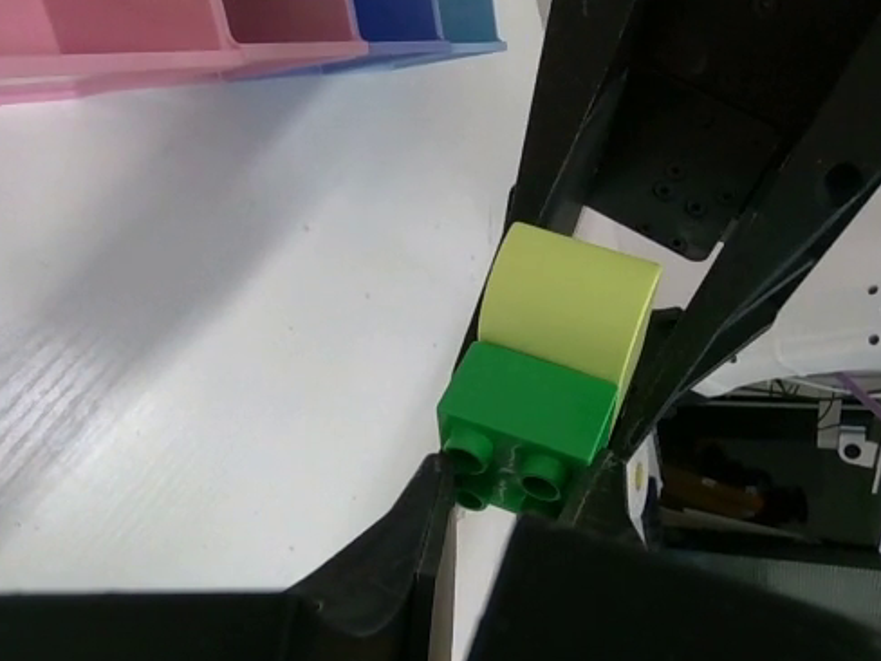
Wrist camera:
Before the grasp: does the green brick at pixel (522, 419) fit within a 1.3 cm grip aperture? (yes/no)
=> no
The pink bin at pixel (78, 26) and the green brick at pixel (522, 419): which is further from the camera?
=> the pink bin
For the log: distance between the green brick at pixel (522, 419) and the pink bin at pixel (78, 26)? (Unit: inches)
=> about 8.3 in
